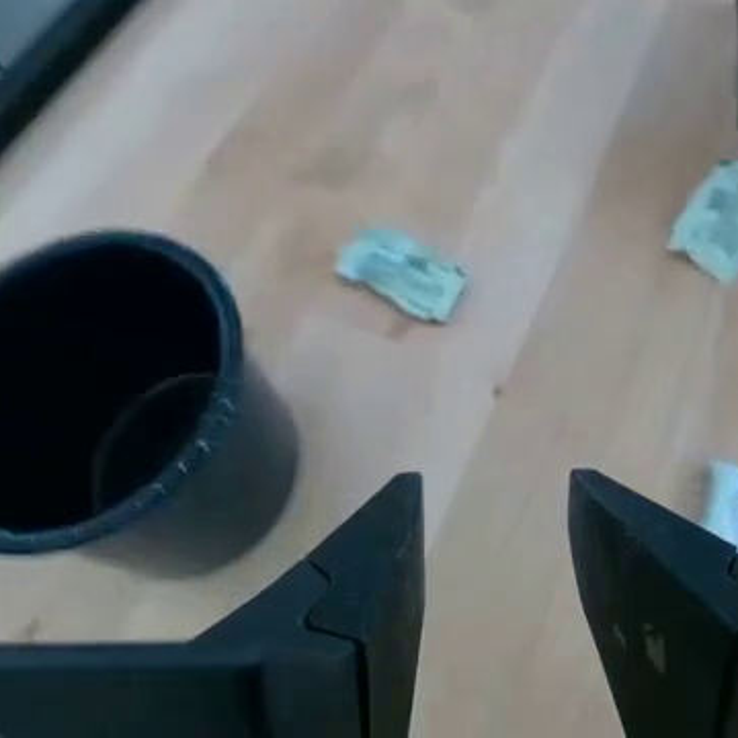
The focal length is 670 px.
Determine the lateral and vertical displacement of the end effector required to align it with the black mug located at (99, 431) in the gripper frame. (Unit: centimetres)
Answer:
left by 14.5 cm; down by 5.8 cm
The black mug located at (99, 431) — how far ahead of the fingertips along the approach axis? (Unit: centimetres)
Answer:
14.8 cm
